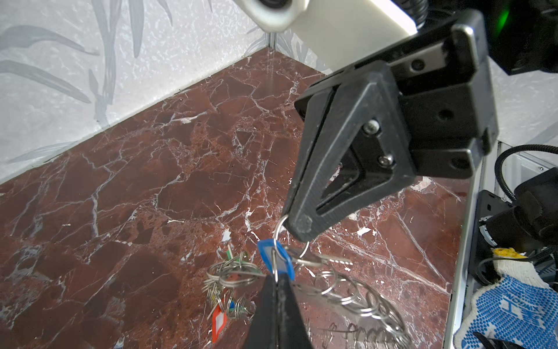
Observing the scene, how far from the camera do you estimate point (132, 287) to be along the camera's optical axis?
280 millimetres

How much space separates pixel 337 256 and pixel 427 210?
218mm

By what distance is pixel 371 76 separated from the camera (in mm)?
93

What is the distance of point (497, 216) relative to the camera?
34.7 centimetres

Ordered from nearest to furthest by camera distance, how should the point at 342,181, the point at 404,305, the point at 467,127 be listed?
1. the point at 467,127
2. the point at 342,181
3. the point at 404,305

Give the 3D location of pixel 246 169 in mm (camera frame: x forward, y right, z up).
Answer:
(410, -67, 7)

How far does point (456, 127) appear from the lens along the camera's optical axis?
0.09 m

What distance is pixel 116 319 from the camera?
0.849 ft

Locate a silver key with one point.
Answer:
[327,259]

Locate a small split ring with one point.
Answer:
(291, 238)

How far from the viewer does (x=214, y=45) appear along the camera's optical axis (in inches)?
23.54

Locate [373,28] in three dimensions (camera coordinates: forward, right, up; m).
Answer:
(0.097, 0.048, 0.067)

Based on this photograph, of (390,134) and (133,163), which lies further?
(133,163)

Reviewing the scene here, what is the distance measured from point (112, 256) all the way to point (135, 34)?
1.414 ft

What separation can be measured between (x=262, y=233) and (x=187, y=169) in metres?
0.20

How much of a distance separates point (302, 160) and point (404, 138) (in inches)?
2.23

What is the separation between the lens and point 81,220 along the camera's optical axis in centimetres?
32.5

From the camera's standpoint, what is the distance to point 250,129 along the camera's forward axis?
47.7 centimetres

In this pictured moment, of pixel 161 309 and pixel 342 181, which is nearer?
pixel 342 181

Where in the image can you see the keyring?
[356, 297]
